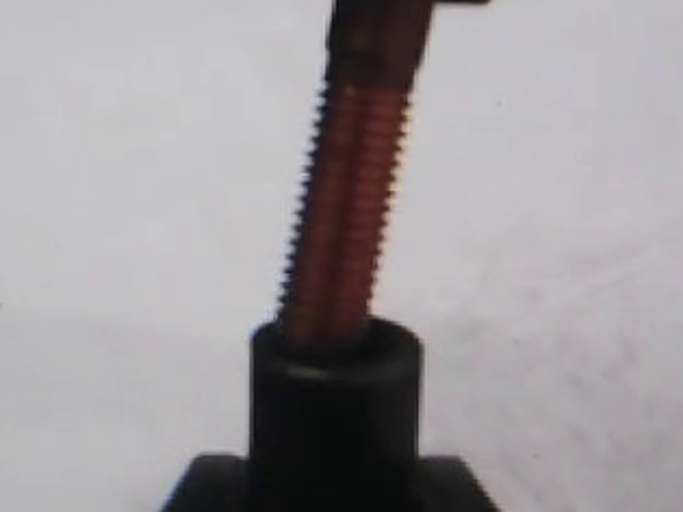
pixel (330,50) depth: 0.10 metres
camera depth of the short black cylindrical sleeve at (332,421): 0.10 metres
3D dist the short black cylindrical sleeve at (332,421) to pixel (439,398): 0.30 metres
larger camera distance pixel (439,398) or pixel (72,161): pixel (72,161)
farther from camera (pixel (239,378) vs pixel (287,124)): pixel (287,124)
